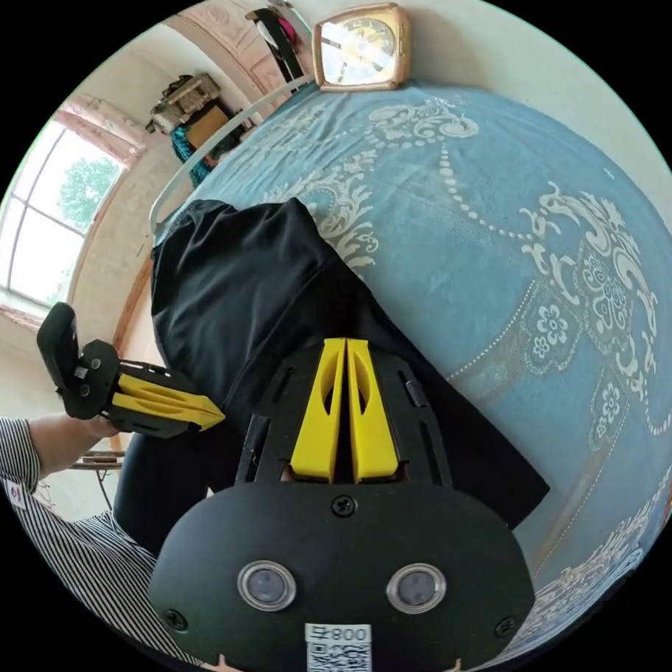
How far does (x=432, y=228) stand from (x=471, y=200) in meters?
0.085

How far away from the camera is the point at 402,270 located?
0.805 ft

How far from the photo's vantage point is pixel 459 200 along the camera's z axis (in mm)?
234

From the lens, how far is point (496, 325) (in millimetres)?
187

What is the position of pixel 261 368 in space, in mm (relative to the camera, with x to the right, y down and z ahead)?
(-99, 43, 265)

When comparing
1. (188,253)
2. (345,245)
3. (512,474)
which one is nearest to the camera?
(512,474)

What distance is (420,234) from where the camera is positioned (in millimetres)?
246

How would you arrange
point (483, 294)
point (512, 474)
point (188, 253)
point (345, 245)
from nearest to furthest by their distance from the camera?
point (512, 474)
point (483, 294)
point (345, 245)
point (188, 253)

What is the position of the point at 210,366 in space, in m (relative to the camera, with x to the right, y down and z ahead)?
(-0.216, 0.050, 0.319)

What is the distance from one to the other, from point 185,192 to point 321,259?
3.709m

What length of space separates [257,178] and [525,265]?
622 millimetres

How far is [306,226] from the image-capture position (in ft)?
0.924

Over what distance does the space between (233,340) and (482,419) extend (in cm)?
35.1

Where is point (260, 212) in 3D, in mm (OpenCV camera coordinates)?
(-135, -219, 323)

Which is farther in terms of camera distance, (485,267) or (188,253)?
(188,253)

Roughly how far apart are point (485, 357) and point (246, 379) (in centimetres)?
29.7

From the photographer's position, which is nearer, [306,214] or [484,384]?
[484,384]

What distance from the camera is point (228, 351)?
1.022 feet

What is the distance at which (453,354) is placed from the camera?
200 millimetres

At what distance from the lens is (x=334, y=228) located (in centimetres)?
30.3

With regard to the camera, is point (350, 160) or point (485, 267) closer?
point (485, 267)

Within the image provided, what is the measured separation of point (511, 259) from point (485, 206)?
0.309 feet

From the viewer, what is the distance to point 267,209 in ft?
1.044
